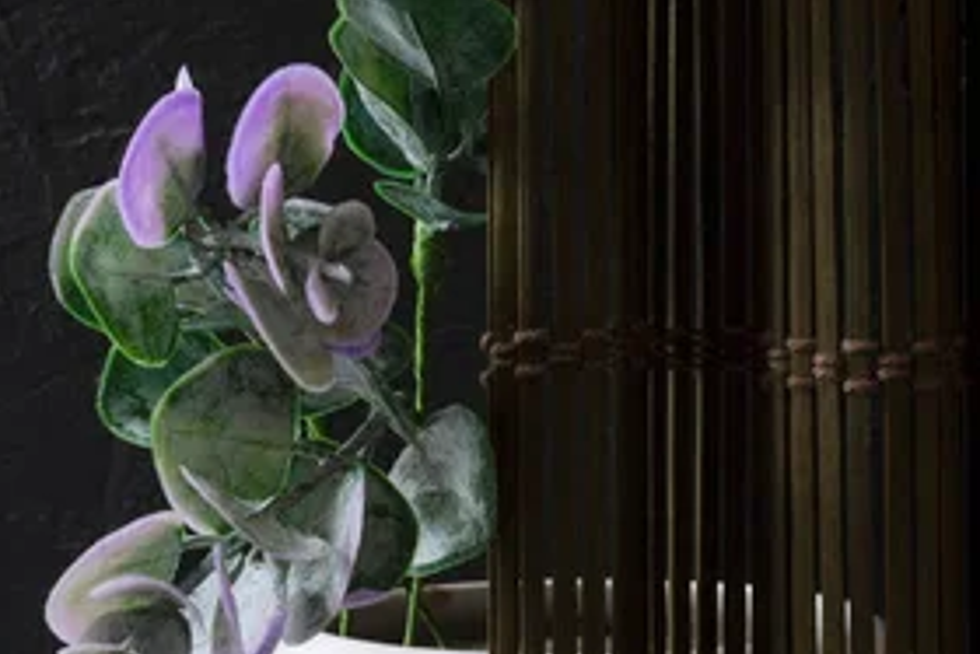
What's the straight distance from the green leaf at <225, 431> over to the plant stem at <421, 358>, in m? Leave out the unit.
0.076
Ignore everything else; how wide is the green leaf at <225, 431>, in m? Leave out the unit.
0.034
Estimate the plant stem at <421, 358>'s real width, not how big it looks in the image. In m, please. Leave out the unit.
0.004
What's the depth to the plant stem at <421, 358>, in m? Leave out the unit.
0.946
